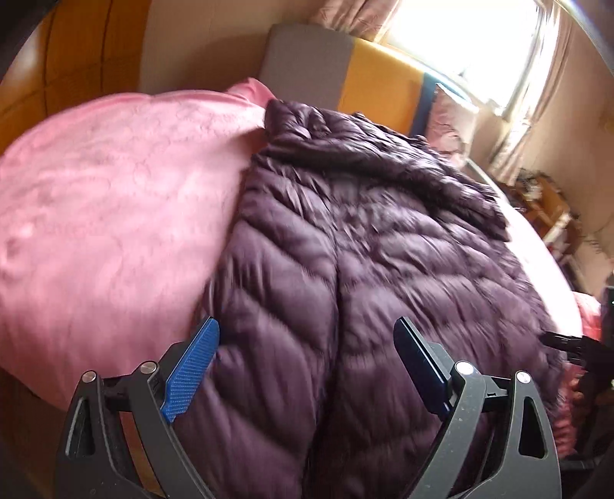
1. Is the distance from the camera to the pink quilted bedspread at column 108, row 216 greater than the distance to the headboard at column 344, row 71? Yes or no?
no
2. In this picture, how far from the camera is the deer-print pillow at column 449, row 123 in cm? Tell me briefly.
I'd estimate 88.1 centimetres.
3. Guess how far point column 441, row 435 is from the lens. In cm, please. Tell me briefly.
The camera is 4.2 centimetres from point column 441, row 435.
